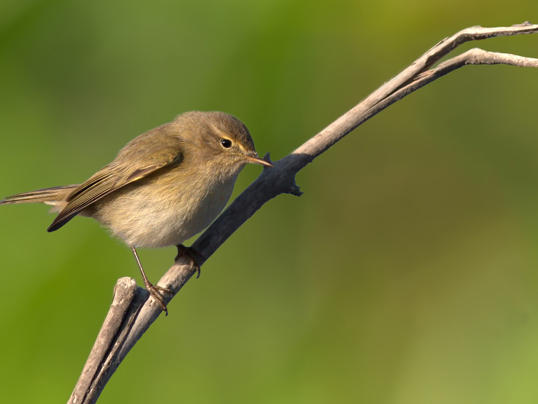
Operator: What's the distance from my viewpoint to the small brown bird at x=159, y=185?
Robot: It's about 0.280 metres away.
Operator: What distance is the point at x=181, y=142 from the camera at?
Robot: 0.295 metres or so.
Operator: Can you tell how far the point at x=98, y=206 is from the camera?
Robot: Around 0.292 metres.
Operator: Please determine how far apart the point at x=118, y=174 and the small brown bird at x=159, y=185 are.
Robot: Roughly 0.017 metres.
Operator: Estimate how far from the lens the point at x=118, y=174 is.
Robot: I'd say 0.285 metres.
Operator: What is the depth value of the point at x=146, y=211?
Robot: It's roughly 0.278 metres from the lens.
